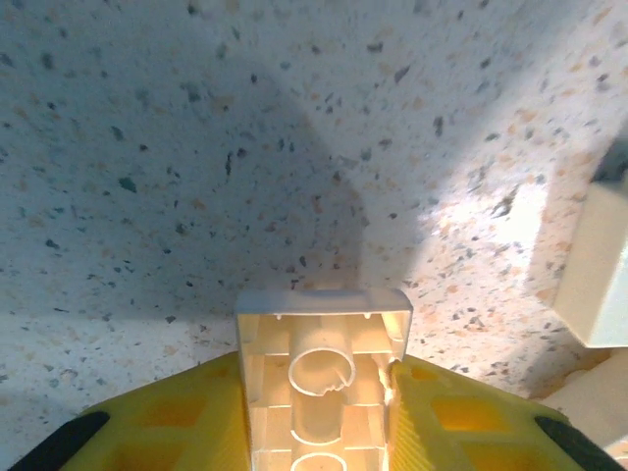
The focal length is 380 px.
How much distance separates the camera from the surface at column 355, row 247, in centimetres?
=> 9.8
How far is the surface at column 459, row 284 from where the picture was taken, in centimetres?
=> 10.3
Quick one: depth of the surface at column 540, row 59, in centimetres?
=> 7.8
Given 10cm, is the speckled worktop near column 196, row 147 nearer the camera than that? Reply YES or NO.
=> YES
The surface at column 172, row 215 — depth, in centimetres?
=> 9.3
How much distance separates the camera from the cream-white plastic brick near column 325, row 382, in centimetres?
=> 8.4
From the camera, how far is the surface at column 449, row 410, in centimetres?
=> 6.8
